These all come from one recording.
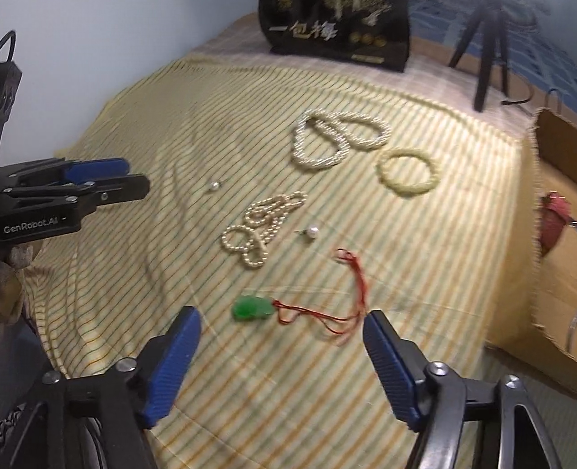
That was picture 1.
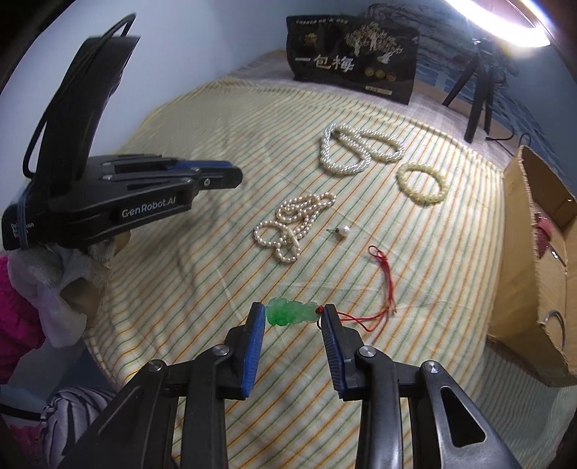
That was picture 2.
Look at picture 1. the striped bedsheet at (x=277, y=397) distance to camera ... 0.159 metres
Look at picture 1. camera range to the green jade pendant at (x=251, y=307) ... 0.190 metres
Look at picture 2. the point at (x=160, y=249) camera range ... 0.193 metres
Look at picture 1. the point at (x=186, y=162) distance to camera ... 0.280 metres
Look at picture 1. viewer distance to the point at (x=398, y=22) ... 0.275 metres
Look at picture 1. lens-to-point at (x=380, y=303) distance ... 0.182 metres
